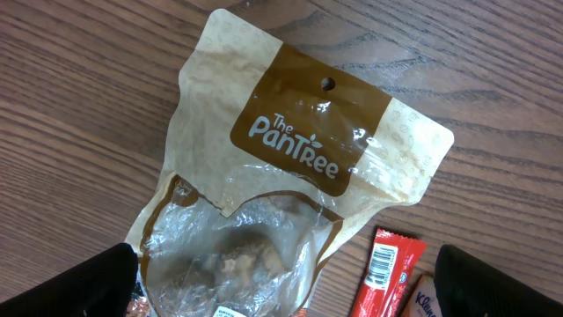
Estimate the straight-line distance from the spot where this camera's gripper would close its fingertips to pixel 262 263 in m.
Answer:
0.091

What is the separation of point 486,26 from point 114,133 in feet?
0.757

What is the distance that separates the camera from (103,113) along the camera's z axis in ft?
0.594

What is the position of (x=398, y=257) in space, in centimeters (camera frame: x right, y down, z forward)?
(7.7, 6.5, 18.9)

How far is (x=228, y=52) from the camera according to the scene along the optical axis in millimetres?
162

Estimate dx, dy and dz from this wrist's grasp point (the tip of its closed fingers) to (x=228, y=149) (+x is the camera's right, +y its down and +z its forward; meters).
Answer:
(-0.028, -0.039, 0.061)

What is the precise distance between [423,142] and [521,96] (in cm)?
6.6

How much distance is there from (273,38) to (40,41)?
14.1cm

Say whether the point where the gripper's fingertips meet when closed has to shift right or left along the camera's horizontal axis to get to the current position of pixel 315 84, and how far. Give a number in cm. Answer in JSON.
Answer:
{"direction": "right", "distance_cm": 1.9}

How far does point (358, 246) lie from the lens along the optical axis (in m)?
0.199

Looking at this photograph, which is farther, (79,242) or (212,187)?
(79,242)

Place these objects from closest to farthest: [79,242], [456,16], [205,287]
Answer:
[456,16] → [205,287] → [79,242]

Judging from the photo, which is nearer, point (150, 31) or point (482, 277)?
point (482, 277)

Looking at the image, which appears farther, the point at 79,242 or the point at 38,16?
the point at 79,242

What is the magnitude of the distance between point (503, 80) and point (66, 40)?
25.9 cm

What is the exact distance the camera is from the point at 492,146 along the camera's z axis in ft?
0.572

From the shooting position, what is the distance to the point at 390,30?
0.159 meters

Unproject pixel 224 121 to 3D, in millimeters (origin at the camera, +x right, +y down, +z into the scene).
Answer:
(-31, -21, 155)

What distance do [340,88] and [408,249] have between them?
115 mm

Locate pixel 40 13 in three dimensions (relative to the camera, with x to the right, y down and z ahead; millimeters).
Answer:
(-142, -85, 166)

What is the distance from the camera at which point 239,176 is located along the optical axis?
0.161 metres

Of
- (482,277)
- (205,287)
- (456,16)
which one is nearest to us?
(482,277)

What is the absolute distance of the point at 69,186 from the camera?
0.197 metres

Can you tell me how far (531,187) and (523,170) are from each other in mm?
13

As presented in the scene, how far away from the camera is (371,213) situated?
7.15 inches

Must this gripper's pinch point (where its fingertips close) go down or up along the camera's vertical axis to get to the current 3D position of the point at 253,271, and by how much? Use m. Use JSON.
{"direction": "down", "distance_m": 0.037}

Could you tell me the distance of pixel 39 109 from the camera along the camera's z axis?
18.3 centimetres
